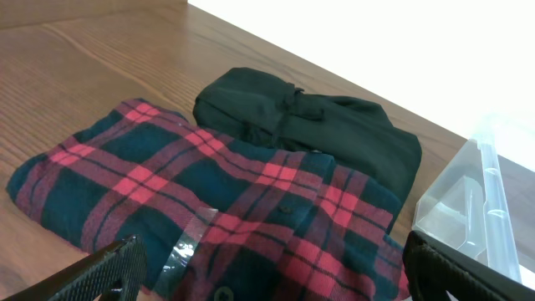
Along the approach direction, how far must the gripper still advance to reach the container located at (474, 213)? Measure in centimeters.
8

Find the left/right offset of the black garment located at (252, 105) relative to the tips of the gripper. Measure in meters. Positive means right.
-0.02

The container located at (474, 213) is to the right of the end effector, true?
yes

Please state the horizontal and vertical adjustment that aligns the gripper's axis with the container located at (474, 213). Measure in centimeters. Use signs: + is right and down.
[15, 5]

